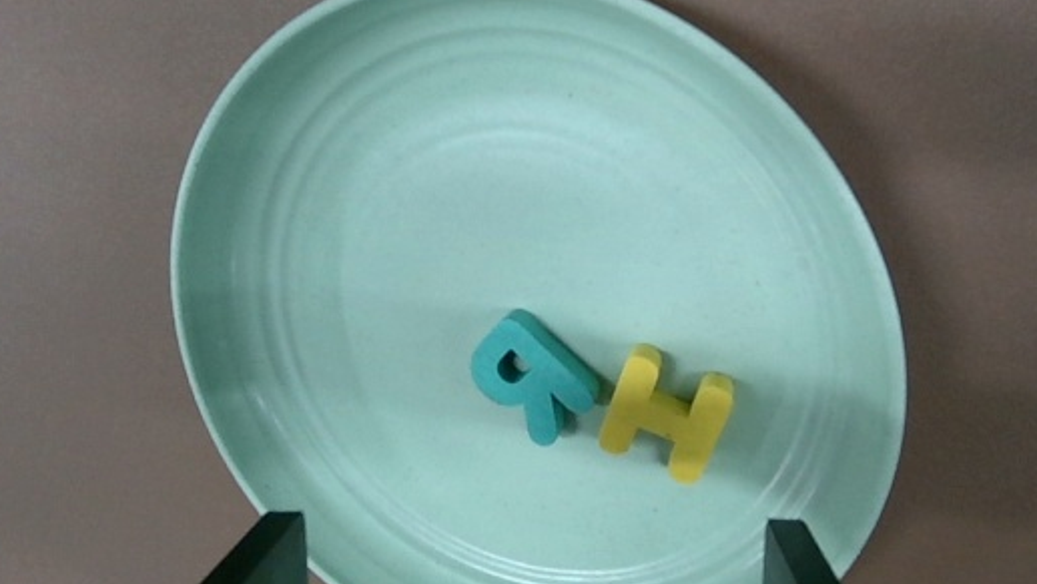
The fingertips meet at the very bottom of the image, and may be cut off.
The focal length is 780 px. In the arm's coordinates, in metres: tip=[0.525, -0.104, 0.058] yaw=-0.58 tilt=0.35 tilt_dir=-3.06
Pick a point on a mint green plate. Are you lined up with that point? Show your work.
Mint green plate: at (470, 143)
Where the gripper would land: (600, 438)
Gap right in the image ≈ -0.037 m
Gap up in the image ≈ 0.078 m
Image right, in the arm's axes = (cos(yaw), sin(yaw)) = (cos(-0.58), sin(-0.58)) = (0.836, -0.548)
Image up, in the arm's axes = (-sin(yaw), cos(yaw)) = (0.548, 0.836)
Move = gap right * image right + gap up * image up = -0.037 * (0.836, -0.548) + 0.078 * (0.548, 0.836) = (0.012, 0.085) m
Goal = tip + move = (0.525, -0.104) + (0.012, 0.085) = (0.537, -0.019) m
Length of the move = sqrt(0.012^2 + 0.085^2) = 0.086 m
Lined up (within 0.02 m)? 0.086 >= 0.02, so no
